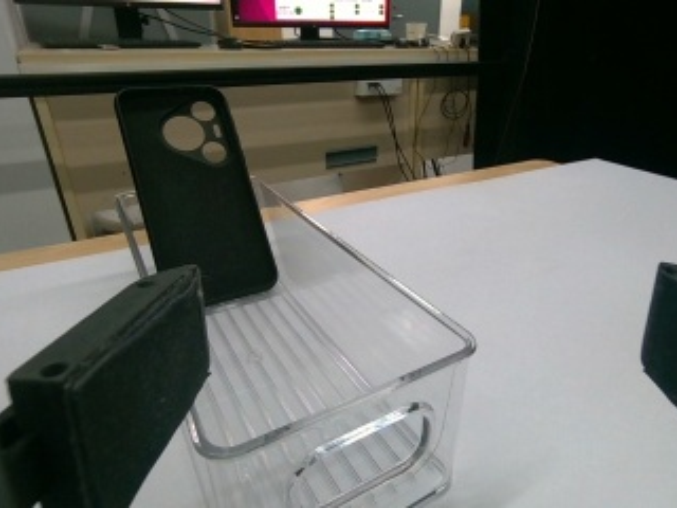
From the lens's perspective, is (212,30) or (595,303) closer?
(595,303)

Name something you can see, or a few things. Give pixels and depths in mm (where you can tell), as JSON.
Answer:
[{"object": "black phone case", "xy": [195, 195], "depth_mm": 339}, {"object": "long clear plastic bin", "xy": [350, 354]}]

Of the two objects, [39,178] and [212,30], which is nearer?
[39,178]

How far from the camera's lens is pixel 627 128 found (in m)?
1.179

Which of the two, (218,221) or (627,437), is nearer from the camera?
(627,437)

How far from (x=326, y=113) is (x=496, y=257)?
127.2cm

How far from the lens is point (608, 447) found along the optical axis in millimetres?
209

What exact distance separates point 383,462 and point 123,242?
390mm

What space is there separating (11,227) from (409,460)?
1.403 metres

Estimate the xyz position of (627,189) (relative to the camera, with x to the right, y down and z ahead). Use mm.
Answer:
(365, -82, 550)

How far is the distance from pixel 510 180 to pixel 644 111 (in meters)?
0.833

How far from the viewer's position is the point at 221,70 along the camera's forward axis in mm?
1071

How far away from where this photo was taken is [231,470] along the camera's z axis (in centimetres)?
12.8

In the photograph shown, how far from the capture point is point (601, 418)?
22.6 centimetres

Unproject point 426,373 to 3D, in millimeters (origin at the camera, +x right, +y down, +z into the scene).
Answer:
(30, 41, 154)

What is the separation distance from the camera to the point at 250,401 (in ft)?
0.810

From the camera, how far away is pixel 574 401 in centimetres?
23.8

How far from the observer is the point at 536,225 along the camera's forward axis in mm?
453
